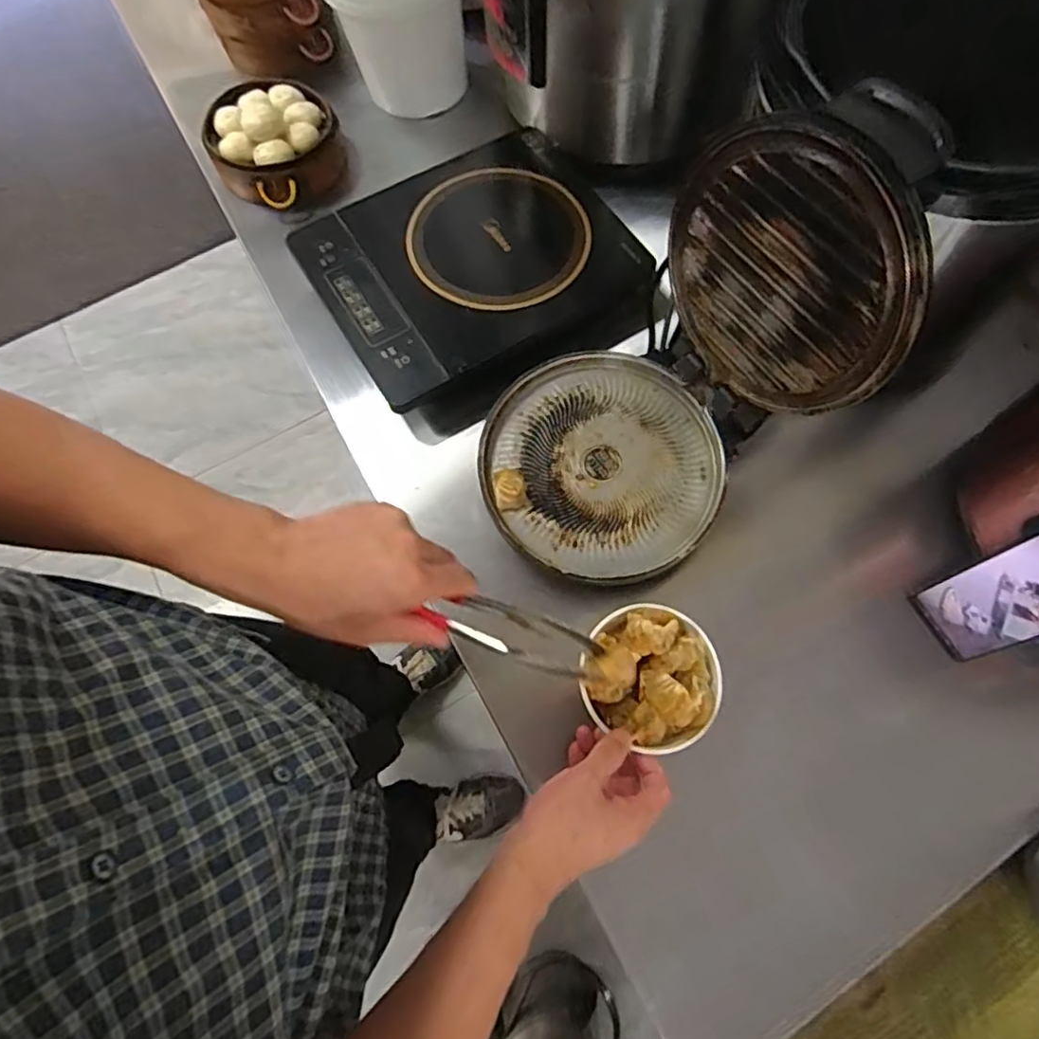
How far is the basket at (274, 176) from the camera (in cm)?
83.4
